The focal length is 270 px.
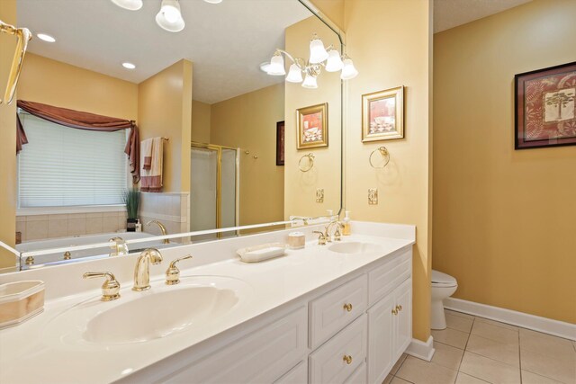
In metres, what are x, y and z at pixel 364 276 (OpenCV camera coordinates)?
(0.36, 0.40, 1.26)

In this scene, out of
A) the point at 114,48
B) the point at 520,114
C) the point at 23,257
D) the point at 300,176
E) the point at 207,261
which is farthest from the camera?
the point at 520,114

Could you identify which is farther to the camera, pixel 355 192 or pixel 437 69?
pixel 437 69

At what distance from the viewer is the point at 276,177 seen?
5.48 ft

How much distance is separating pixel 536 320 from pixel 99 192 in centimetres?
313

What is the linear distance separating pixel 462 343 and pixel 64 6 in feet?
9.51

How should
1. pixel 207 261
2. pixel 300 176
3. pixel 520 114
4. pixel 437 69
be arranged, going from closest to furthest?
1. pixel 207 261
2. pixel 300 176
3. pixel 520 114
4. pixel 437 69

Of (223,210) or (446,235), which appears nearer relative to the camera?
(223,210)

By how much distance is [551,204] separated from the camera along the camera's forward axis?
7.01 feet

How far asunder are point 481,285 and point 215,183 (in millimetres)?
2564

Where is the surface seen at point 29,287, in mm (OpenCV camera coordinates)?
(-706, 260, 730)

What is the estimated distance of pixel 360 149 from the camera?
2104 millimetres

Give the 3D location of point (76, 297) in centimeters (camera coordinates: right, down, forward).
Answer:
(-66, 33, 83)

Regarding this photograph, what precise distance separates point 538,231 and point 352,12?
235cm

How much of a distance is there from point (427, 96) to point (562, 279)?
71.6 inches

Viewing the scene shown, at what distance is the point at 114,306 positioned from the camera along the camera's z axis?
2.57ft

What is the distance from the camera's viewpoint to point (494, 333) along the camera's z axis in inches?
84.6

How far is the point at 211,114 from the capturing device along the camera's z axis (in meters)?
1.28

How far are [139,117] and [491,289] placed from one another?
2987mm

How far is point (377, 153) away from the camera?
79.7 inches

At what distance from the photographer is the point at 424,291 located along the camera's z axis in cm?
185

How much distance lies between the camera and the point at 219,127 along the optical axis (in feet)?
4.33

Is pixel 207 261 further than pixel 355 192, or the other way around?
pixel 355 192
